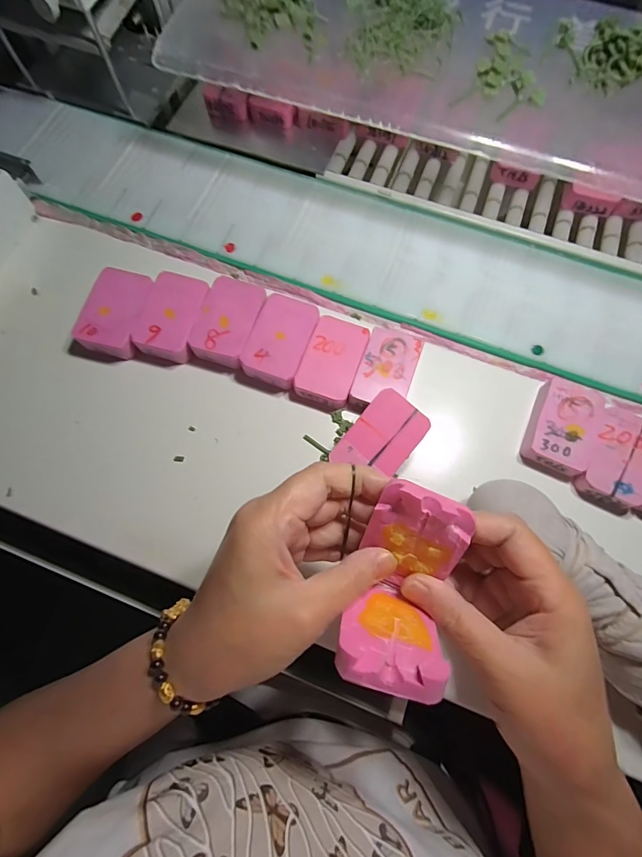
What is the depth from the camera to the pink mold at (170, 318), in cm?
32.9
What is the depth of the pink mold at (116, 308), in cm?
33.0
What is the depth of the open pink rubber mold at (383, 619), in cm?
19.0
